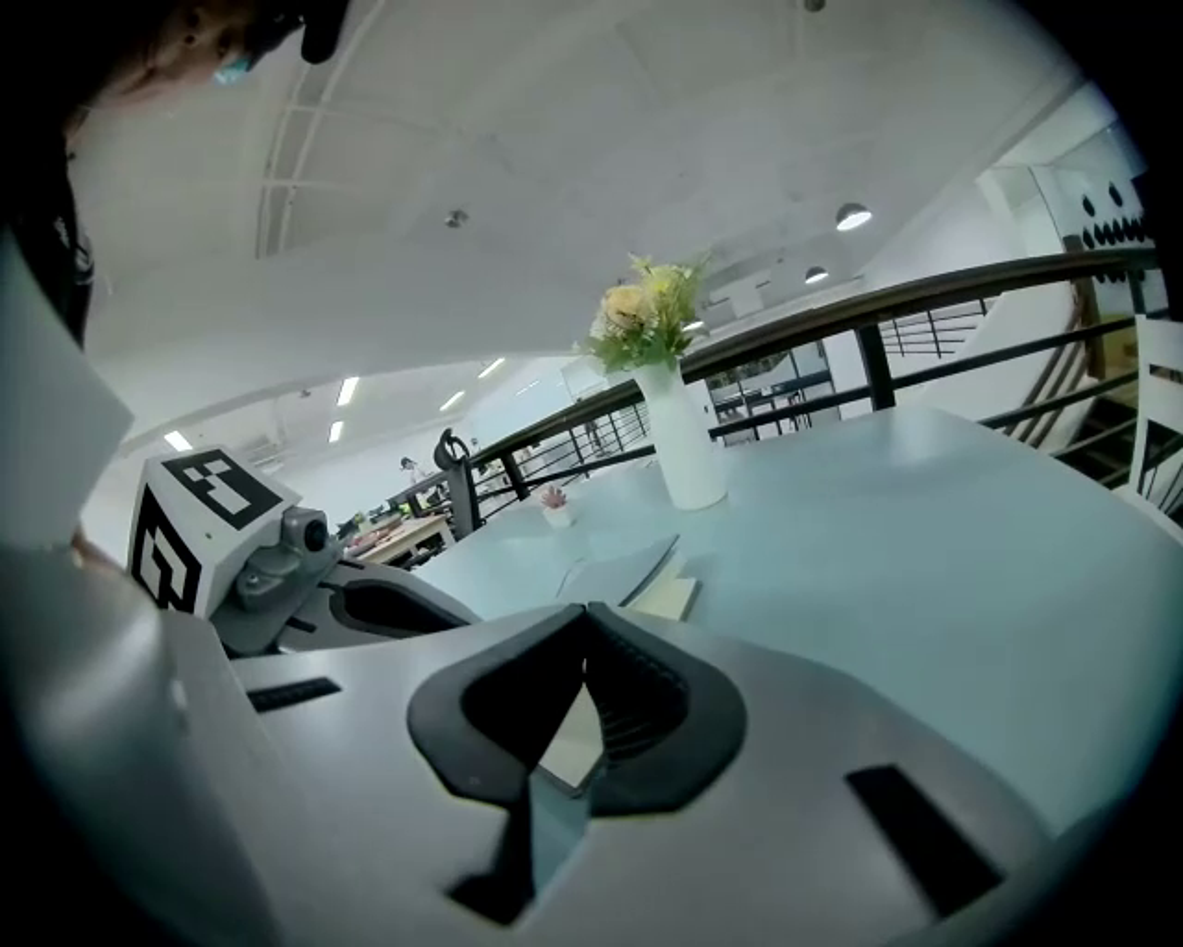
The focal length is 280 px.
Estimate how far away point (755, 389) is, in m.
5.68
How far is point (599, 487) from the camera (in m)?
0.78
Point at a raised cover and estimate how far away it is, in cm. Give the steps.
Location: (620, 570)
Endpoints: (556, 596), (663, 565)
Size in the image = √((663 − 556)² + (596 − 565)²) = 111 px
Real size ≈ 13.2 cm
Distance from the camera = focal length × real size / size in the image = 280 × 13.2 / 111 = 33.3 cm
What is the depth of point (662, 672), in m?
0.06
